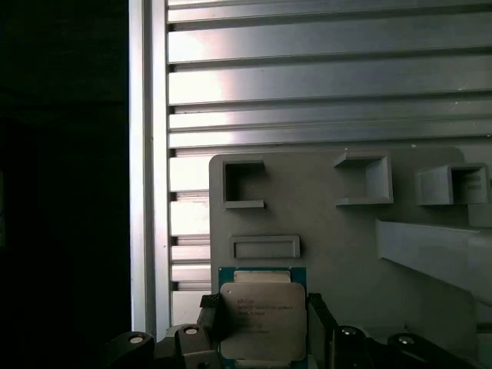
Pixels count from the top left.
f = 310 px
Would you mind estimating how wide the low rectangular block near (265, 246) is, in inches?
It measures about 0.7 in.
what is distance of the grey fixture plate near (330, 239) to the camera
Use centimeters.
25.8 cm or so.
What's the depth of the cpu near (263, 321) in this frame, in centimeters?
The camera is 14.9 cm from the cpu near (263, 321).
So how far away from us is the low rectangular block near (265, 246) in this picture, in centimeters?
The camera is 25.2 cm from the low rectangular block near (265, 246).
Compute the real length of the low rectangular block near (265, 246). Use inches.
Best guess, 2.2 in.
